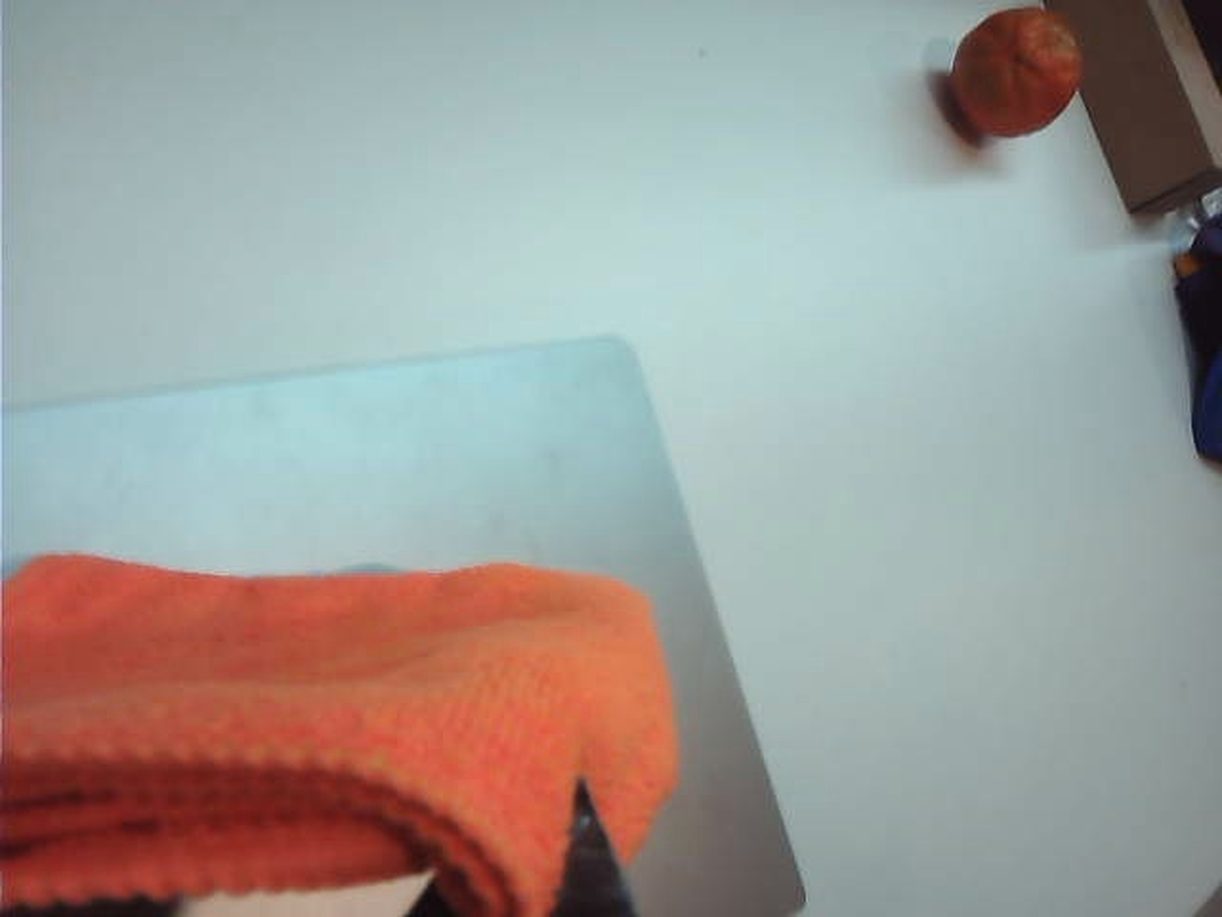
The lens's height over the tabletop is 296 mm.
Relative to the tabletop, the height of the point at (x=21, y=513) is 21 mm.
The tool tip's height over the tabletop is 204 mm.
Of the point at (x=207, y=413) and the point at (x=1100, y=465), the point at (x=207, y=413) is higher.
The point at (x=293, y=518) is 21 mm above the tabletop.
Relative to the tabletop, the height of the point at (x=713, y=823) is 19 mm.
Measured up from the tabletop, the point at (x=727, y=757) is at 19 mm.
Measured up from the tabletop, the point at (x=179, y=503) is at 21 mm.
